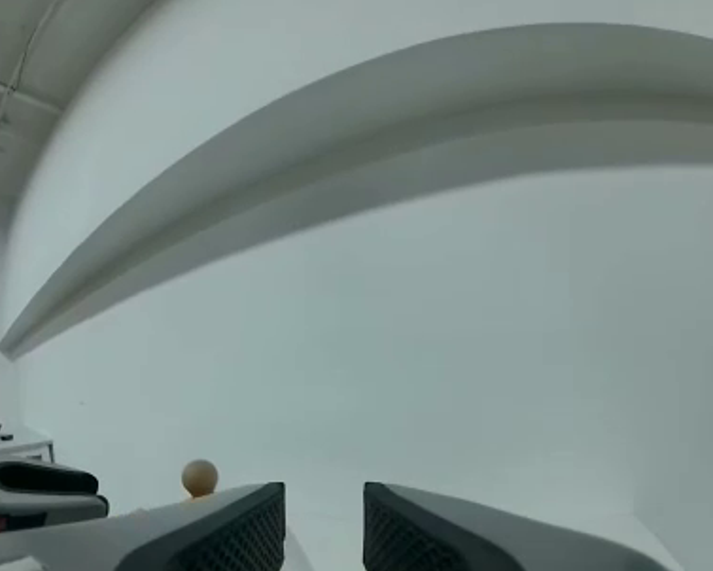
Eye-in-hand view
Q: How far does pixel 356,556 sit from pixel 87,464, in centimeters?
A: Approx. 121.9 cm
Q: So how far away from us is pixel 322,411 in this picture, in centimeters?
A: Approx. 45.8 cm
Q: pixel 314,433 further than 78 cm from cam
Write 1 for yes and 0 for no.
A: 0
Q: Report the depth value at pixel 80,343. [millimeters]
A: Approx. 842 mm
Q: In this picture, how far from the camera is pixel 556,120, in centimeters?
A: Approx. 42.2 cm
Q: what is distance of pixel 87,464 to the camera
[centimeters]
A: Approx. 74.3 cm
